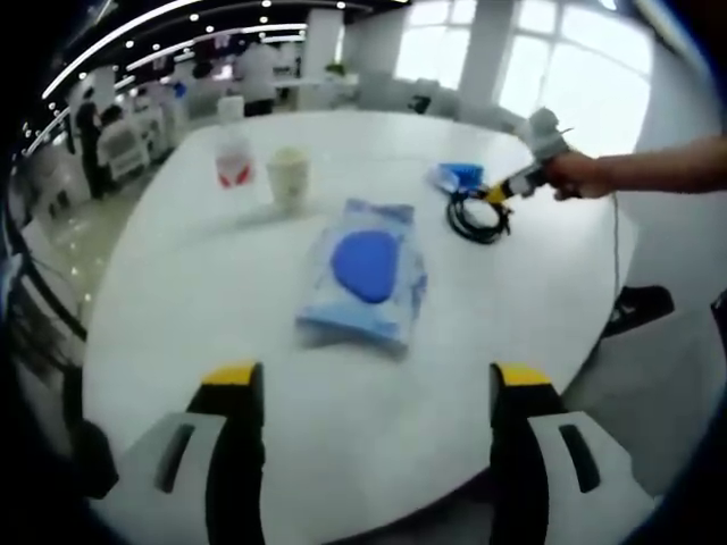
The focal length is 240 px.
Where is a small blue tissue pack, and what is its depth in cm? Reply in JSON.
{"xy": [367, 286], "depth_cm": 24.7}
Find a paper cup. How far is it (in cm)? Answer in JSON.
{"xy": [286, 167], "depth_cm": 28.0}
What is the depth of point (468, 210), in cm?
41.5
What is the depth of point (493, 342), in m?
0.23
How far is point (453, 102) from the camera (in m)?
1.89
